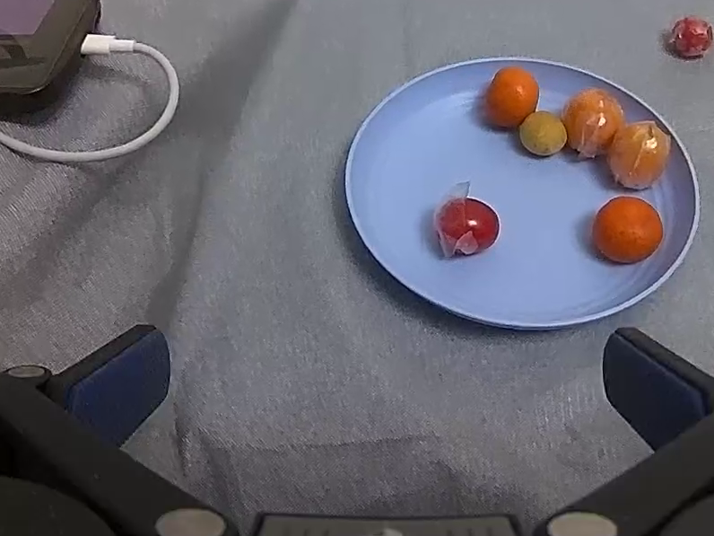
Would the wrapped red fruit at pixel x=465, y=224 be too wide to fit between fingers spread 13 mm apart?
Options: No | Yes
Yes
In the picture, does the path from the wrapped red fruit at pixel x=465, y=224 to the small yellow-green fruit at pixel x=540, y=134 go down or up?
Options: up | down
up
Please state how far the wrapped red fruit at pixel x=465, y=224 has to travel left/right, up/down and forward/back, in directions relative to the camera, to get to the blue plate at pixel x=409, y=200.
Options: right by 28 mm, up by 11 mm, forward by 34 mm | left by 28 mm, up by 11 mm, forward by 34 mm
left by 28 mm, up by 11 mm, forward by 34 mm
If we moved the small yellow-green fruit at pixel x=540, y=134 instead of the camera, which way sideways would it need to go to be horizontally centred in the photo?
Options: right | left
left
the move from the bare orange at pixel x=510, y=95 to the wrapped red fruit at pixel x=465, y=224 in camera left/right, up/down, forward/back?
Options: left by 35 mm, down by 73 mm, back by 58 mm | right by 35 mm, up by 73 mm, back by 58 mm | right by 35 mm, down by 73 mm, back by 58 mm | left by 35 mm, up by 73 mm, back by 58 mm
left by 35 mm, down by 73 mm, back by 58 mm
